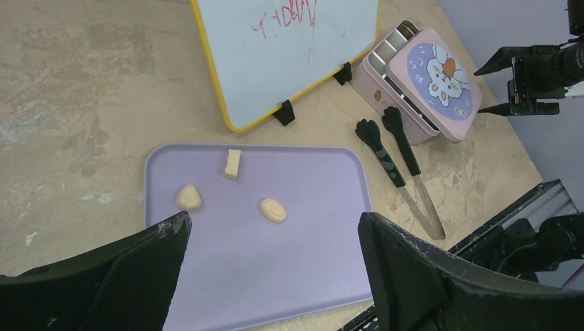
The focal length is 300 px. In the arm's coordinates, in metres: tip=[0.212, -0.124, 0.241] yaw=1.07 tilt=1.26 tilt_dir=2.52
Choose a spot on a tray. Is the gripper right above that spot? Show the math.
Tray: at (268, 272)
Where the gripper would land: (215, 261)
Error right in the picture ≈ 0.065 m
Error up in the picture ≈ -0.010 m
Picture right, in the arm's axes = (cos(yaw), sin(yaw)) = (cos(1.07), sin(1.07)) = (0.480, 0.877)
Picture up, in the arm's axes = (-sin(yaw), cos(yaw)) = (-0.877, 0.480)
Move = error right × picture right + error up × picture up = 0.065 × (0.480, 0.877) + (-0.010) × (-0.877, 0.480) = (0.040, 0.052) m
New position = tip + move = (0.212, -0.124) + (0.040, 0.052) = (0.252, -0.072) m
Distance to move = √(0.040² + 0.052²) = 0.066 m
Lined up (within 0.02 m)? 0.066 ≥ 0.02, so no
